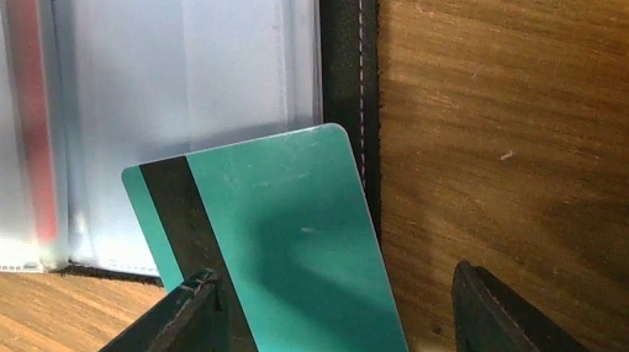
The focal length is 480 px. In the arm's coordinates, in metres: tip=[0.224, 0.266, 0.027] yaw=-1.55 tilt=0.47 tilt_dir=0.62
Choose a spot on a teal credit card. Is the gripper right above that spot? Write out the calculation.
Teal credit card: at (269, 212)
Going straight down, the gripper lands at: (347, 288)
Gap right in the image ≈ -0.016 m
Gap up in the image ≈ 0.016 m
Image right, in the arm's axes = (cos(yaw), sin(yaw)) = (cos(-1.55), sin(-1.55)) = (0.021, -1.000)
Image up, in the arm's axes = (-sin(yaw), cos(yaw)) = (1.000, 0.021)
Move = gap right × image right + gap up × image up = -0.016 × (0.021, -1.000) + 0.016 × (1.000, 0.021) = (0.016, 0.016) m
Goal = tip + move = (0.224, 0.266) + (0.016, 0.016) = (0.240, 0.282) m
Distance to move = √(0.016² + 0.016²) = 0.023 m
Lined up (within 0.02 m)? 0.023 ≥ 0.02, so no
